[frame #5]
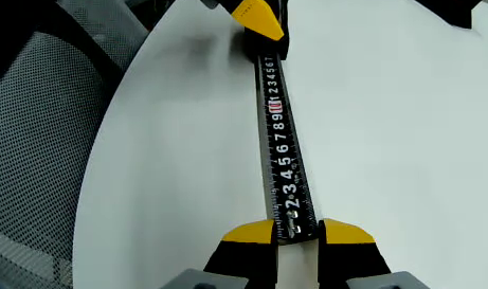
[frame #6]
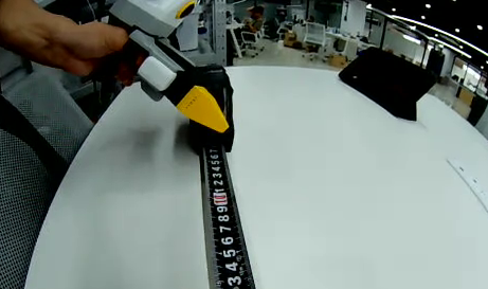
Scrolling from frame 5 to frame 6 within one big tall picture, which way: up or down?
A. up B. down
A
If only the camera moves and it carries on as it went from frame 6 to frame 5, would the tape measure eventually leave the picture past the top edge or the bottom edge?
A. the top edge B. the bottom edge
A
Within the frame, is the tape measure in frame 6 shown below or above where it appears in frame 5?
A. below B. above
A
